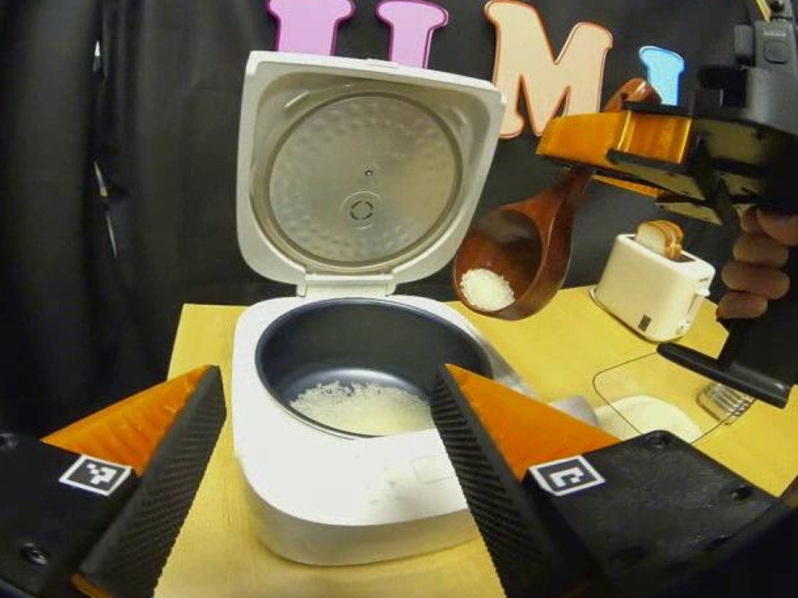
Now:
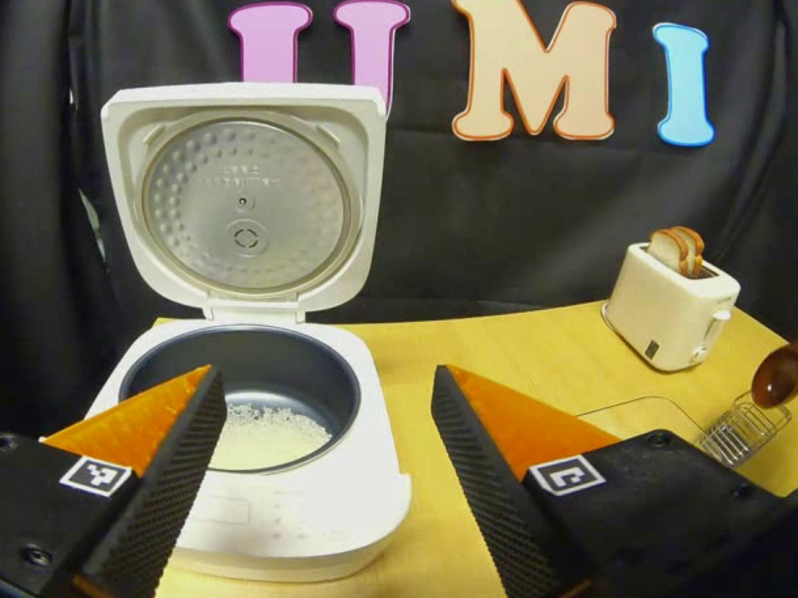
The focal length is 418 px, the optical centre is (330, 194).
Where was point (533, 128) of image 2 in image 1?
[538, 130]
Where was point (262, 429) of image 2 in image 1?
[358, 403]
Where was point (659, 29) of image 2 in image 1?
[645, 51]
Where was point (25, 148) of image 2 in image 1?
[51, 115]
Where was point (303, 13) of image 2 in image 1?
[346, 5]
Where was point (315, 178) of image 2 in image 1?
[437, 155]
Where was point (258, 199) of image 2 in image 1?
[382, 172]
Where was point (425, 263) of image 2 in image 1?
hidden
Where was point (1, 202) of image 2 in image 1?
[19, 174]
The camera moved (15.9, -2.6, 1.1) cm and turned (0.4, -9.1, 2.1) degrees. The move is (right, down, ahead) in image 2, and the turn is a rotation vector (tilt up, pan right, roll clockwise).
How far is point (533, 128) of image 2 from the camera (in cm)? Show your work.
In image 1: (538, 130)
Lens distortion: too large to triangulate
Depth ≈ 63.7 cm
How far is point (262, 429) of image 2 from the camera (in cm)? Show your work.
In image 1: (358, 403)
Lens distortion: too large to triangulate
Depth ≈ 34.5 cm
